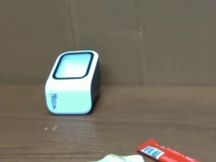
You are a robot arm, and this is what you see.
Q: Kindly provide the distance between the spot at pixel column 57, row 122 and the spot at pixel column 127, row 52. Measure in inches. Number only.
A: 8.7
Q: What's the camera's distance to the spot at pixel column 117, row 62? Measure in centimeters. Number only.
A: 67.2
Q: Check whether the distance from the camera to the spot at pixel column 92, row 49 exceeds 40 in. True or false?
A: false
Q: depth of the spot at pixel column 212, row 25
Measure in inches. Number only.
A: 22.7
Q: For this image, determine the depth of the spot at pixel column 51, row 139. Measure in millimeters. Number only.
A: 491
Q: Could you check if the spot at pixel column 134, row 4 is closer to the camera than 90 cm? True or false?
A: true
